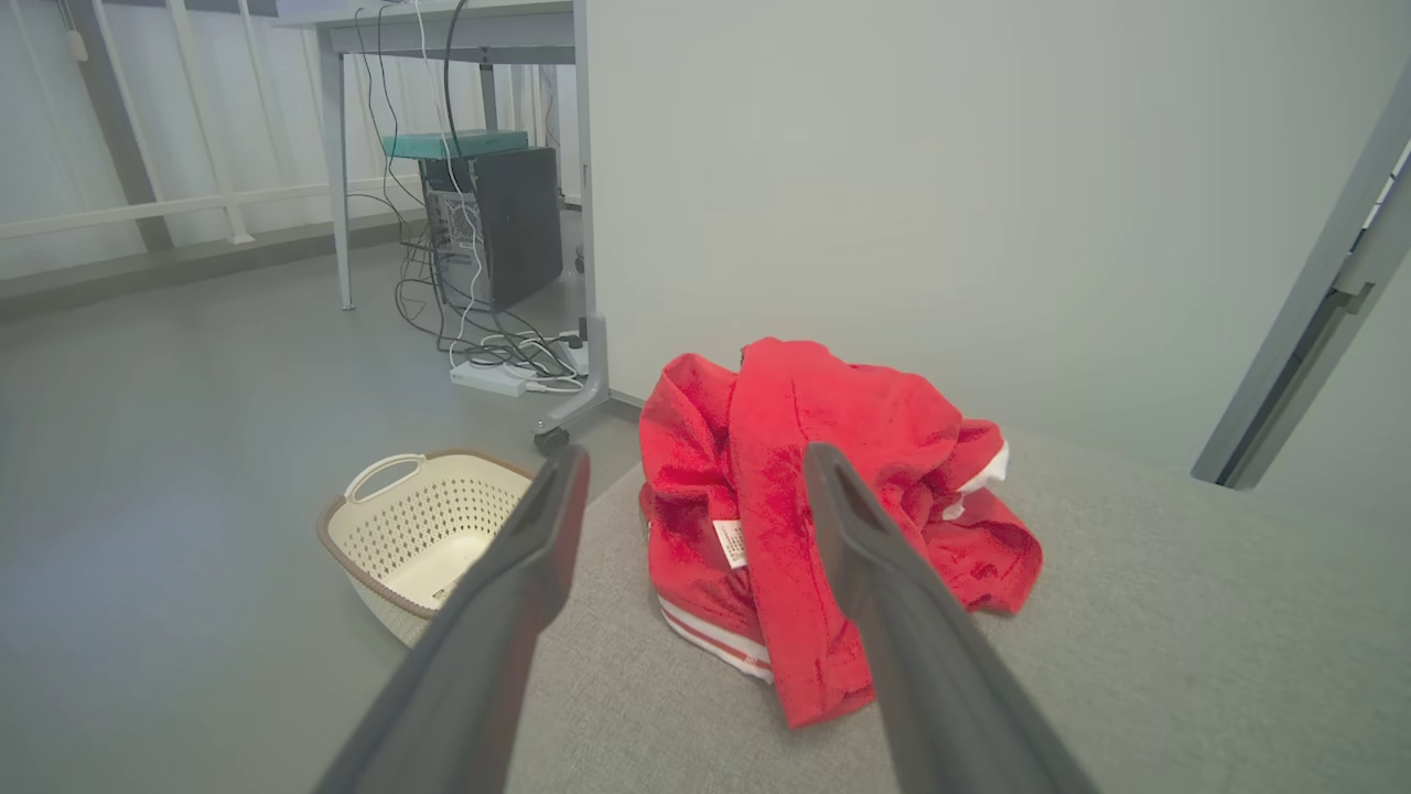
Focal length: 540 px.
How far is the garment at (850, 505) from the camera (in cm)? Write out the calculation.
Actual size ≈ 21.8 cm
Opposite edges: (651, 571), (1007, 455)
Apparent size = √((1007 − 651)² + (571 − 455)²) = 374 px
Depth = focal length × actual size ÷ apparent size = 540 × 21.8 ÷ 374 = 31.5 cm
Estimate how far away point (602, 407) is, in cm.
113.9
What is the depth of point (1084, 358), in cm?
67.5
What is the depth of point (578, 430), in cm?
105.2
